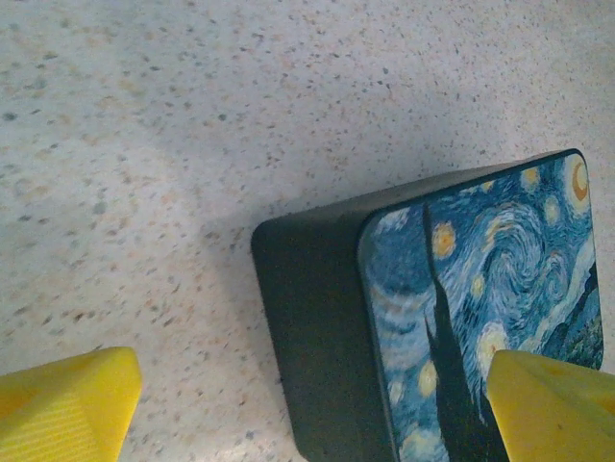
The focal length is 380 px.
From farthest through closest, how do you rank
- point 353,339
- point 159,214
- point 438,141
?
point 438,141
point 159,214
point 353,339

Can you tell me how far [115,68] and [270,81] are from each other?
0.220ft

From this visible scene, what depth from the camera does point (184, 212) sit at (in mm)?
154

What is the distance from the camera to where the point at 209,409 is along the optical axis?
160 mm

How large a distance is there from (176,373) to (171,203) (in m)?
0.069

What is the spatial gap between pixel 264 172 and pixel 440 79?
152mm

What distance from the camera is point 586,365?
201mm

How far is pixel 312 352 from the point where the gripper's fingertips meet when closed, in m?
0.052

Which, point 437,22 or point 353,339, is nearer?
point 353,339

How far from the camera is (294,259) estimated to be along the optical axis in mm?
139

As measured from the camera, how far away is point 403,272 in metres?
0.119

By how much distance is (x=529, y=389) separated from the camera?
3.00 inches

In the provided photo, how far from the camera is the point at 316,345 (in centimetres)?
13.9

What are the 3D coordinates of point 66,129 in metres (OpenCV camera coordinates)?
(-0.085, -0.036, 0.131)

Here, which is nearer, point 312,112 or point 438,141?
point 312,112

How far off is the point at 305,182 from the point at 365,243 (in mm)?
85

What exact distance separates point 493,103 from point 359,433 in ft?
0.865

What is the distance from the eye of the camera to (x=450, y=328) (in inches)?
5.21

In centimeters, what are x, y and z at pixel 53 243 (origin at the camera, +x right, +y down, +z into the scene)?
(-8.8, 0.5, 12.8)

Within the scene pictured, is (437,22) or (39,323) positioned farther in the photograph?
(437,22)

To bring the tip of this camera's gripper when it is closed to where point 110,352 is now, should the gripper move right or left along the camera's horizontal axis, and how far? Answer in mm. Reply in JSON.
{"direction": "left", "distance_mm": 46}

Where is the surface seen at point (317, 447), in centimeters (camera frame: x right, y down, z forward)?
(0.4, 9.5, 16.2)

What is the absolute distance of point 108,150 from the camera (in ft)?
0.453

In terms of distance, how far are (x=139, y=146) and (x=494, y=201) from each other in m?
0.141

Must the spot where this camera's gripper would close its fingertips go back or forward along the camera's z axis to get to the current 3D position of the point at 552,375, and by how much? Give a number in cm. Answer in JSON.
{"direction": "back", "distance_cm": 1.9}

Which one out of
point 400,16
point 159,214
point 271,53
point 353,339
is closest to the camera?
point 353,339

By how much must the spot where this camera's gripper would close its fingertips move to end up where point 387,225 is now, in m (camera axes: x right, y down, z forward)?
(0.023, -0.036, 0.022)
